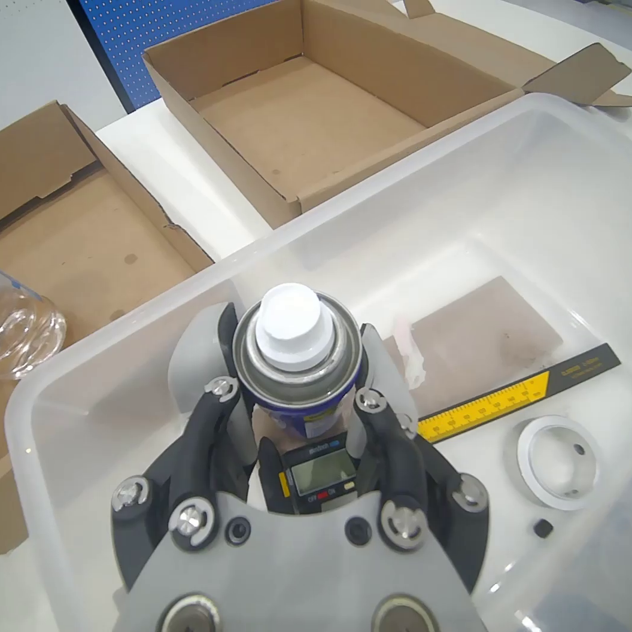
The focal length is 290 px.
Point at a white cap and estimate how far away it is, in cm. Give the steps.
Pixel: (294, 325)
Edge pixels: (294, 283), (294, 370)
Size in the image = 370 − 283 = 87 px
Physical size ≈ 2.9 cm
Depth = focal length × physical size / size in the image = 290 × 2.9 / 87 = 9.7 cm
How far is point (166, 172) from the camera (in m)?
0.30
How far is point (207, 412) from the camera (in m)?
0.09
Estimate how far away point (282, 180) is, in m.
0.28
